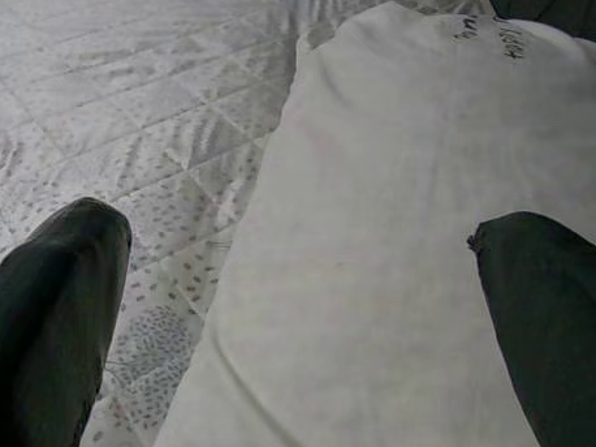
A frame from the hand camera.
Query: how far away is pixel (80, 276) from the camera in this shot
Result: ~7.3 cm
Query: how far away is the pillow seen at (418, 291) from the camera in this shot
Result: ~29.8 cm
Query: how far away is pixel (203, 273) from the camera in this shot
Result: ~50.4 cm
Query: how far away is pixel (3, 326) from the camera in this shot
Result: ~5.9 cm
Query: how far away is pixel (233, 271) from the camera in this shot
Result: ~36.7 cm
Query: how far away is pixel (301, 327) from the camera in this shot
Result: ~30.2 cm
